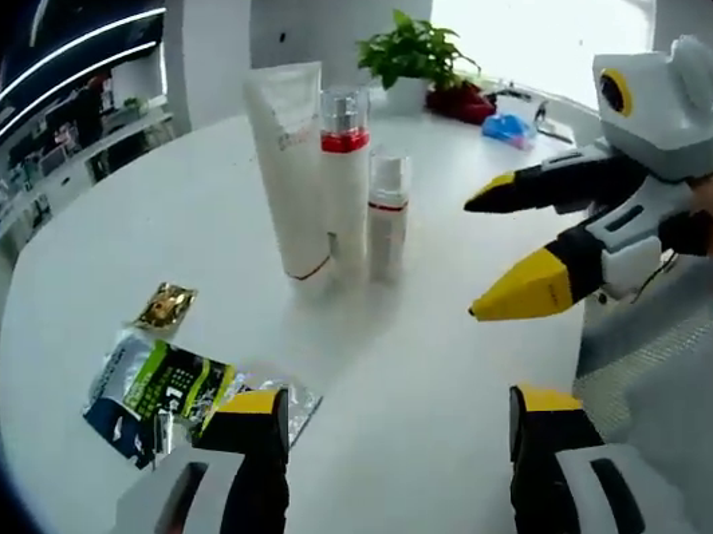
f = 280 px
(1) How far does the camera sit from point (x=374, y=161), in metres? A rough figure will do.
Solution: 0.19m
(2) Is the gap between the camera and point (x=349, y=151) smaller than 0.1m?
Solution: No
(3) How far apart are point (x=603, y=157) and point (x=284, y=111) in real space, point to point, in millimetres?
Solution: 194mm
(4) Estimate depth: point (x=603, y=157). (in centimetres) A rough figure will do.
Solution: 11cm
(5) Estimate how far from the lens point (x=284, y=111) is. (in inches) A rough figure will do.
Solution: 6in
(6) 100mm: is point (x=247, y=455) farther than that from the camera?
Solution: No
